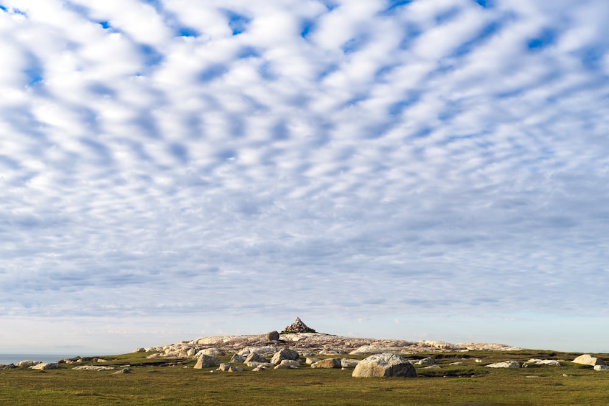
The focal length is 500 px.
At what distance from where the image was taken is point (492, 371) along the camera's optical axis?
6388 cm

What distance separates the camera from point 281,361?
77.8 m

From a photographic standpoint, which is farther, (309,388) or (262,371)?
(262,371)

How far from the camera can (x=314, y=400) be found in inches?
1465

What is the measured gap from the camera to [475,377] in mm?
59906

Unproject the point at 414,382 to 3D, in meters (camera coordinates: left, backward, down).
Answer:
(-11.75, -53.44, 19.20)

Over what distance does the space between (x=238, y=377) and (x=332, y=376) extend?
11638 millimetres

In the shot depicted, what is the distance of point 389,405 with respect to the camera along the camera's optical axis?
114ft

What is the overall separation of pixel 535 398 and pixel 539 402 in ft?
8.26

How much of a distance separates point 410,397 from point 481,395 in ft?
20.1

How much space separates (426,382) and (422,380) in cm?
369

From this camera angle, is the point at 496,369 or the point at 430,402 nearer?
the point at 430,402

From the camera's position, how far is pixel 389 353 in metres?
64.4

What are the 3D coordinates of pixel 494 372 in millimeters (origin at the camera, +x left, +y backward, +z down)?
(-24071, -63250, 21414)

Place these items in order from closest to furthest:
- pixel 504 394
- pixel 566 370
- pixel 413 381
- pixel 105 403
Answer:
pixel 105 403 < pixel 504 394 < pixel 413 381 < pixel 566 370

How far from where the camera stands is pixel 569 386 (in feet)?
156

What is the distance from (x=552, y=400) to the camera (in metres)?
37.8

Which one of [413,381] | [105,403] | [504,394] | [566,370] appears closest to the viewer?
[105,403]

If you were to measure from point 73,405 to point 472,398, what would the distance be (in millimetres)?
29515

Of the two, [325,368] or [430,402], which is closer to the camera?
[430,402]

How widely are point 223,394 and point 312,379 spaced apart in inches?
698

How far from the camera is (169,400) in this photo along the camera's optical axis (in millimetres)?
37406

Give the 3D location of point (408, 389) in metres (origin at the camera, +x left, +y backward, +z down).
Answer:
(-9.58, -46.16, 17.20)
